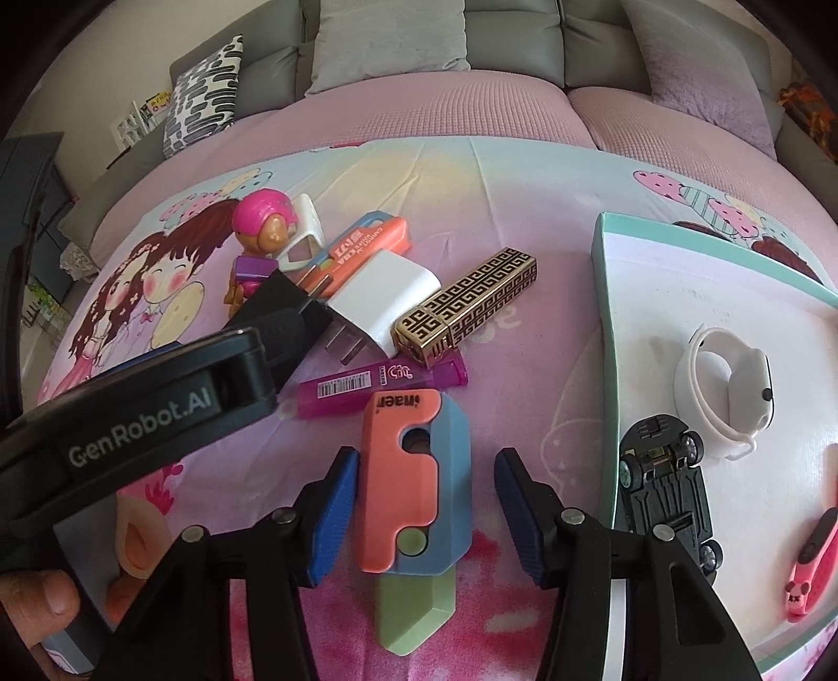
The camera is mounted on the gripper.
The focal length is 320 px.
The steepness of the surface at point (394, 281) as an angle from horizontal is 6°.
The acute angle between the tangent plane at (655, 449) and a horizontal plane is 1°.
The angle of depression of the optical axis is 56°.
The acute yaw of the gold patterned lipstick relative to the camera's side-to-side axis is 42°.
